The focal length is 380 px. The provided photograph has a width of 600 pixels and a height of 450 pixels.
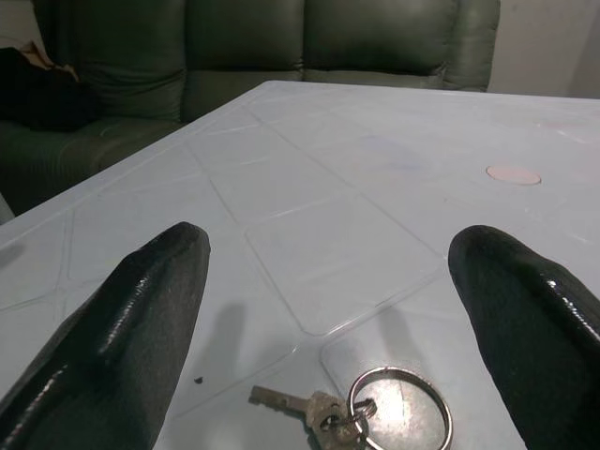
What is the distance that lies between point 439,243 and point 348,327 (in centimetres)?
10.5

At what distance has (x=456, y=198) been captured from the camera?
1.049 feet

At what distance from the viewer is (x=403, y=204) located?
30.8cm

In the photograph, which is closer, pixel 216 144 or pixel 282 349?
pixel 282 349

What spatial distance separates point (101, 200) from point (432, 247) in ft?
0.842

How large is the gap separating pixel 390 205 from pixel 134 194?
0.211m

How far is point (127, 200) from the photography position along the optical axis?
309mm

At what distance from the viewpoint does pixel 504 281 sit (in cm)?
7.8

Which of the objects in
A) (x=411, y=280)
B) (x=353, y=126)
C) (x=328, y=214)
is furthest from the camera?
(x=353, y=126)

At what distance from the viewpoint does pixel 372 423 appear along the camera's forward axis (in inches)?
5.69

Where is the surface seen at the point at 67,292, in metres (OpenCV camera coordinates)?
(-0.126, 0.041, 0.209)

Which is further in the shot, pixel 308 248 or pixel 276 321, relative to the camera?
pixel 308 248

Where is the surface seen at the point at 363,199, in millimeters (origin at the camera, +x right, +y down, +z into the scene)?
(54, -16, 317)

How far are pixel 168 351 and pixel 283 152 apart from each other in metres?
0.354

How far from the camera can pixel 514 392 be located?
0.251 ft

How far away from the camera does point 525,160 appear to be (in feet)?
1.316

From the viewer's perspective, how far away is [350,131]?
1.591ft

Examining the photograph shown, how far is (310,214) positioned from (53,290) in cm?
17.2

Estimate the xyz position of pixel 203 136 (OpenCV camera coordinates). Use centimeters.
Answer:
(-11.3, -9.9, 46.1)

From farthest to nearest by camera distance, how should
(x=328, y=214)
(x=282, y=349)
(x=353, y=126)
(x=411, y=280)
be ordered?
(x=353, y=126) → (x=328, y=214) → (x=411, y=280) → (x=282, y=349)

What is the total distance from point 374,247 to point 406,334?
7.5 centimetres

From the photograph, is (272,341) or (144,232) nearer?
(272,341)

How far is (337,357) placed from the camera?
0.174 meters
